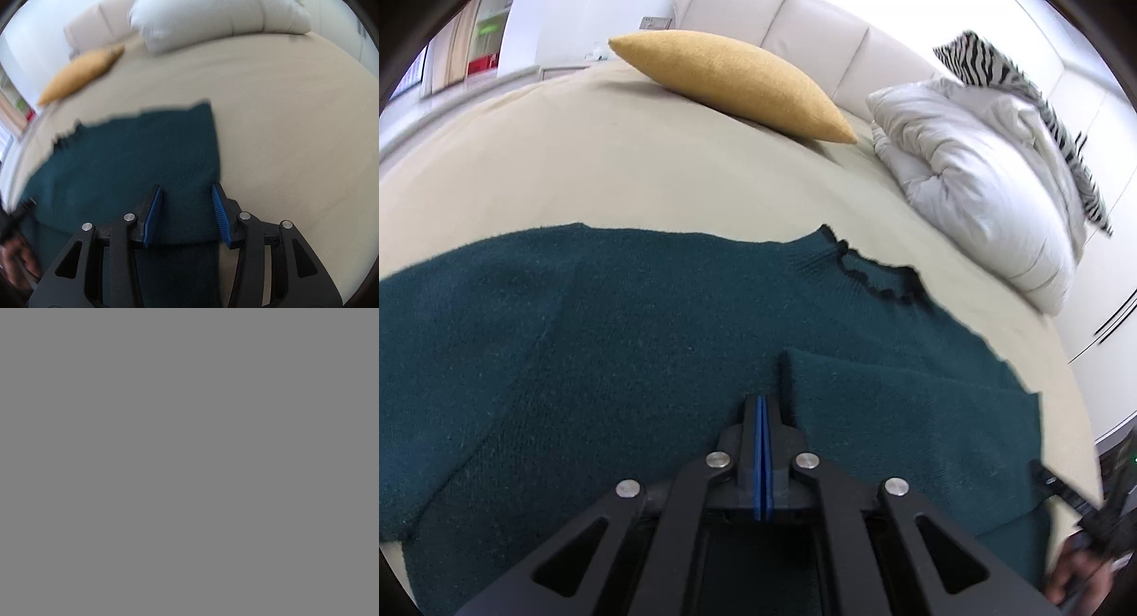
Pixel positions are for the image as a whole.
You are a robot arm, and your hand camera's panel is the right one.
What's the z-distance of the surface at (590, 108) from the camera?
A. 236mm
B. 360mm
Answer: A.
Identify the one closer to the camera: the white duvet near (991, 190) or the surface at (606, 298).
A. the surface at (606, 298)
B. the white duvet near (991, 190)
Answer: A.
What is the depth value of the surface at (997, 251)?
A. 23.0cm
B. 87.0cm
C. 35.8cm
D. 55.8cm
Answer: C.
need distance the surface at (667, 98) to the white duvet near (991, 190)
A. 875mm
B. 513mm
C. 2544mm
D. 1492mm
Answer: B.
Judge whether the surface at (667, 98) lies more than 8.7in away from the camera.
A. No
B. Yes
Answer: B.
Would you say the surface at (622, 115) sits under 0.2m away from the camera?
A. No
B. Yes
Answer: A.
